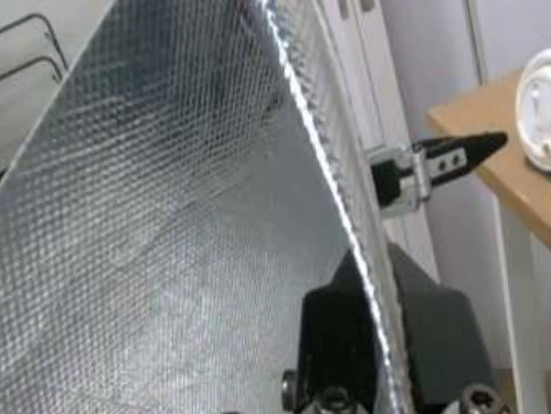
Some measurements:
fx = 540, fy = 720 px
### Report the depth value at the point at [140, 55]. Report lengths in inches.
6 in

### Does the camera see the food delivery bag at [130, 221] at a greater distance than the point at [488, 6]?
no

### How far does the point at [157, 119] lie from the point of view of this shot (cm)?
16 cm

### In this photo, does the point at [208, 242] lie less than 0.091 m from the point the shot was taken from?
no

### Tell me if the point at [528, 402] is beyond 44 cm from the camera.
yes

